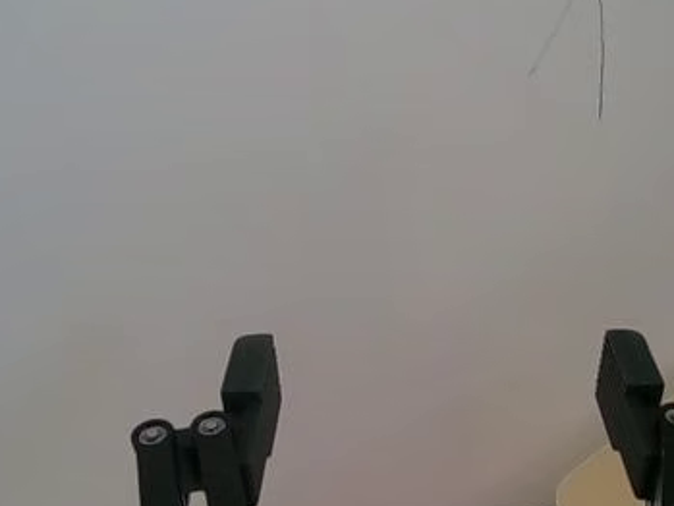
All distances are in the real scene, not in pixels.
The distance of the point at (26, 281) from the point at (333, 26) is about 8.4 inches.
Measured from the camera, the point at (551, 335) is 22.4 inches away.
In camera coordinates, the point at (28, 74) has a depth of 14.5 inches.
The point at (269, 28) appears at a camera distance of 16.8 inches.
Along the camera's viewing axis, the point at (443, 149) is 19.6 inches out.
